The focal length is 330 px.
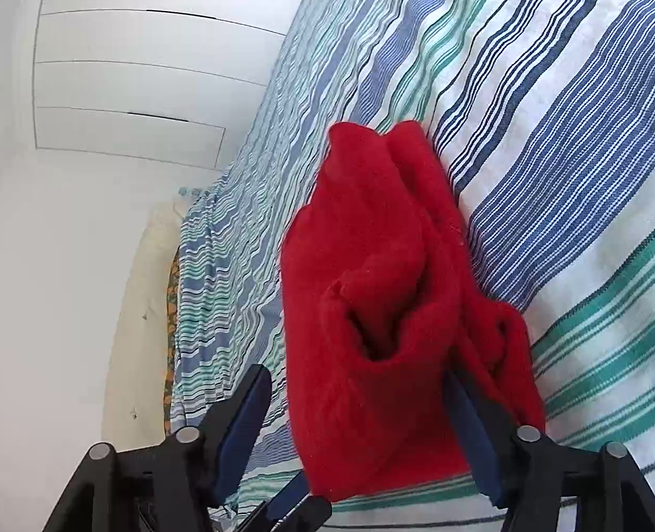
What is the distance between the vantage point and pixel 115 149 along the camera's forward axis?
2074 millimetres

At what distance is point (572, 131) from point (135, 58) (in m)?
2.454

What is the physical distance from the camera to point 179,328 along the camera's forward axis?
106.7 cm

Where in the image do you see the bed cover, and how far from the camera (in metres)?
[612, 134], 0.073 metres

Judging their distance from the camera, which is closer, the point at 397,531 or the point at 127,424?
the point at 397,531

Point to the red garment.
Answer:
(375,292)

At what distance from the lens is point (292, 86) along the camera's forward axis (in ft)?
2.181

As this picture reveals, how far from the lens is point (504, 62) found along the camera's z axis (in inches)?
4.76

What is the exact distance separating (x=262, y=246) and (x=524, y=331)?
1.994 ft

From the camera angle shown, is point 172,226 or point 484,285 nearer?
point 484,285

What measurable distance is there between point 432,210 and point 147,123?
254.2 centimetres

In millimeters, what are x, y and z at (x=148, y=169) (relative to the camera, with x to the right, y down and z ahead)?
(-1397, -755, 2170)

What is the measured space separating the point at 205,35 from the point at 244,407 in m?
2.280

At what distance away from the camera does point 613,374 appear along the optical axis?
0.218 feet

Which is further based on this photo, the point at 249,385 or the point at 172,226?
the point at 172,226

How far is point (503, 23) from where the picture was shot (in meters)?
0.118

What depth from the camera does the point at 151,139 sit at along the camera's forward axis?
209.9cm

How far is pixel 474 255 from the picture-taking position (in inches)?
5.43

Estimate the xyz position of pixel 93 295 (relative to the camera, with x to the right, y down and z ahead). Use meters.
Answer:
(-1.230, 0.133, 1.372)
